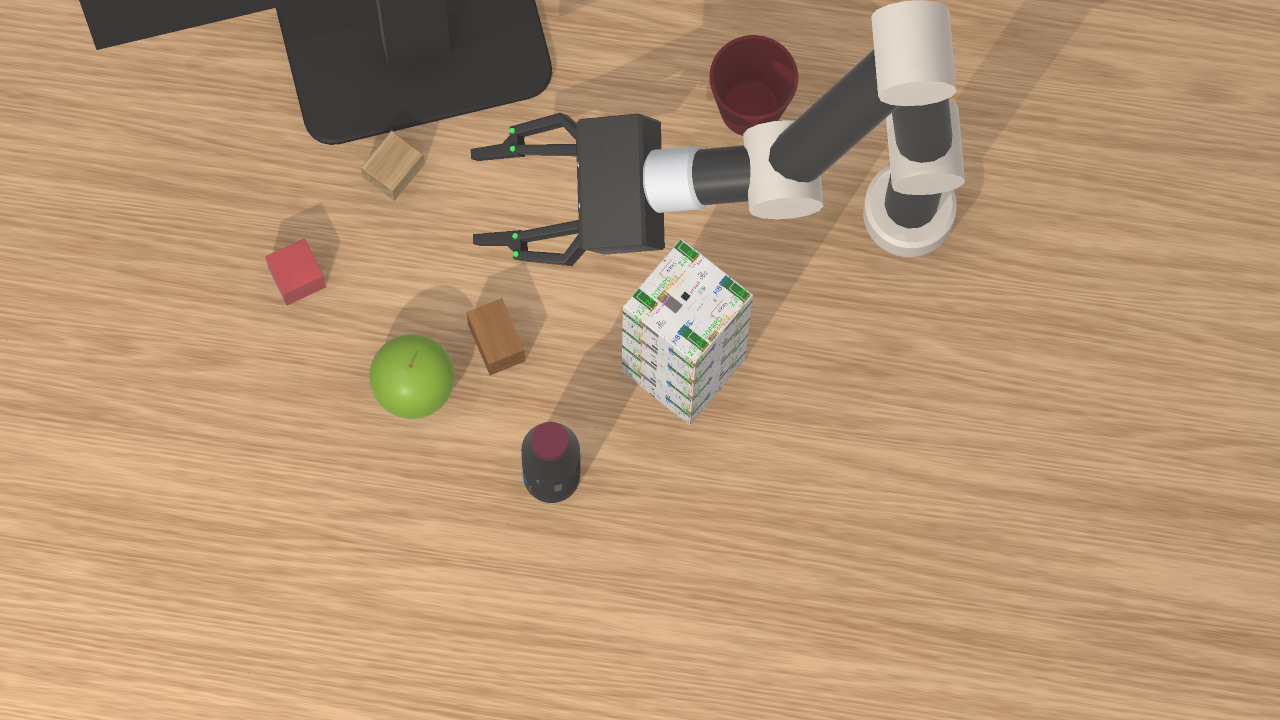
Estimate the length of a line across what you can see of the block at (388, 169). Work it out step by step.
True span ≈ 4.7 cm
Edge pixels: (375, 186), (410, 144)
Span in the image = sqrt((410 - 375)^2 + (186 - 144)^2) = 55 px
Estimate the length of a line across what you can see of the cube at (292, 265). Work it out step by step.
True span ≈ 4.4 cm
Edge pixels: (284, 248), (306, 295)
Span in the image = sqrt((306 - 284)^2 + (295 - 248)^2) = 52 px
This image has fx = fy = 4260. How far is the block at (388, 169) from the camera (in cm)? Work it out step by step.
Distance from the camera = focal length * true span / span in the image = 4260 * 4.7 / 55 = 364.0 cm
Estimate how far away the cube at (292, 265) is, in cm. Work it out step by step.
Distance from the camera = focal length * true span / span in the image = 4260 * 4.4 / 52 = 360.5 cm
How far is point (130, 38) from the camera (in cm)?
353.2
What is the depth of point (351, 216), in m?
3.660
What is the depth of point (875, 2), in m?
3.714
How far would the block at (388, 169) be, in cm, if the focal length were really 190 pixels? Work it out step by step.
Distance from the camera = focal length * true span / span in the image = 190 * 4.7 / 55 = 16.2 cm
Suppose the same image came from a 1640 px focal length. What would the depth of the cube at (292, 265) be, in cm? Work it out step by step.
Distance from the camera = focal length * true span / span in the image = 1640 * 4.4 / 52 = 138.8 cm
